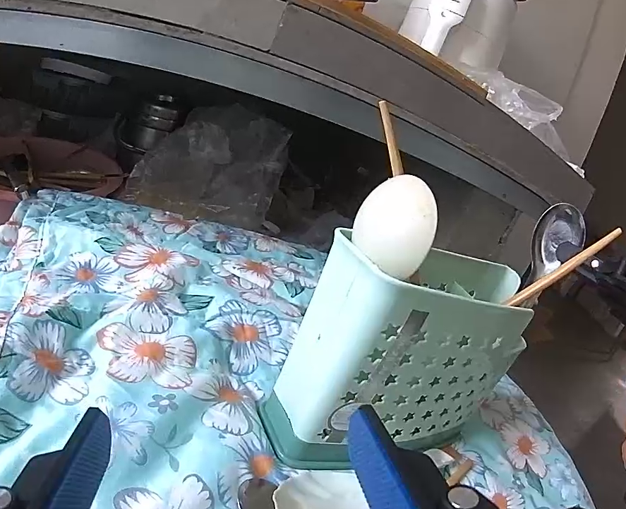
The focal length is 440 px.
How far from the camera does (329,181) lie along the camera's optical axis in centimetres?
88.2

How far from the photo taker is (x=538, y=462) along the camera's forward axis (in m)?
0.354

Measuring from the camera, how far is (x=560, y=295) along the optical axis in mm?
4105

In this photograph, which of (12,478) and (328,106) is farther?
(328,106)

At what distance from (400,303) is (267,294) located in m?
0.210

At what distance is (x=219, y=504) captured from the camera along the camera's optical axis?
206mm

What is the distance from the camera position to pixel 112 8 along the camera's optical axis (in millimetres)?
319

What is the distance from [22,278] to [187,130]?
0.370 meters

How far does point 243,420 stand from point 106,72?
741 mm

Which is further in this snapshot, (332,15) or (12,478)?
(332,15)

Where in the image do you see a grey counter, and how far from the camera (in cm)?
[88, 13], 31.3 cm

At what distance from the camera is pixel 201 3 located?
0.347 meters

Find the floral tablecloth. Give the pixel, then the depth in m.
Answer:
(102, 337), 0.272 m

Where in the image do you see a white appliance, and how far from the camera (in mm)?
(462, 13), 724 mm

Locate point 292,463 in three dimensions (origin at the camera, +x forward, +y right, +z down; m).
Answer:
(0.255, -0.009, 0.132)

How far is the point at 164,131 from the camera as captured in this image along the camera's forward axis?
2.684ft

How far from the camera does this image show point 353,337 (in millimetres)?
224

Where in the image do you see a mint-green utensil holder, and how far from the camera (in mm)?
(399,351), 228 mm

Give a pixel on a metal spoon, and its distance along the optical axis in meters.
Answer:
(257, 503), 0.216 meters

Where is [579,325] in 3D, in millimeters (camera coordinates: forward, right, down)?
(3506, 2555, 558)

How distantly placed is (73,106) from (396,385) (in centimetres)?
76.3

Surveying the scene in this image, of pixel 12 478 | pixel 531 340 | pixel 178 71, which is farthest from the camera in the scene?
pixel 531 340
